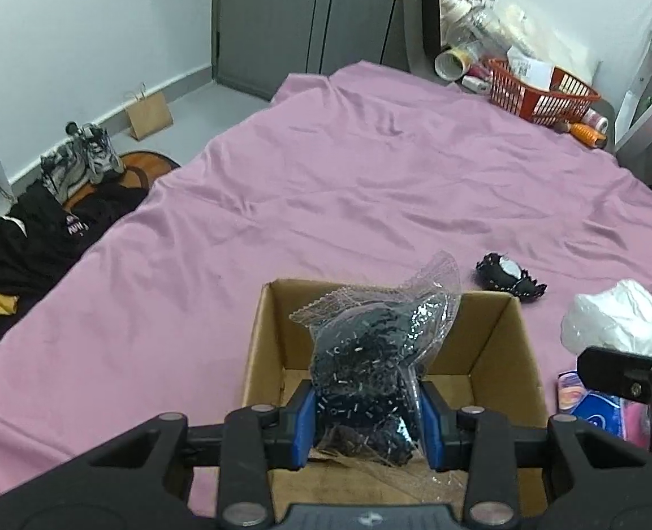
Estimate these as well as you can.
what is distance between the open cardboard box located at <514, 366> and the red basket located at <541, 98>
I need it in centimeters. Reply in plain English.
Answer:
I get 54.2cm.
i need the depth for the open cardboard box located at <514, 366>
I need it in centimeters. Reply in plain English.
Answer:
It's 22.5cm away.
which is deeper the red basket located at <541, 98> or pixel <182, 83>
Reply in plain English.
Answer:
Pixel <182, 83> is further.
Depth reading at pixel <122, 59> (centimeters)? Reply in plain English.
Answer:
Pixel <122, 59> sits about 115.1cm away.
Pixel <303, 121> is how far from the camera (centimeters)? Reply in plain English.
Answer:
The camera is 50.6cm from pixel <303, 121>.
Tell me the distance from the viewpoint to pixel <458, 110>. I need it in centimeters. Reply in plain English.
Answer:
Approximately 56.5cm.
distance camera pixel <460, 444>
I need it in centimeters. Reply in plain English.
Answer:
8.8cm or so.
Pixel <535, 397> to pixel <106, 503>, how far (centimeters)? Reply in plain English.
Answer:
roughly 20.6cm
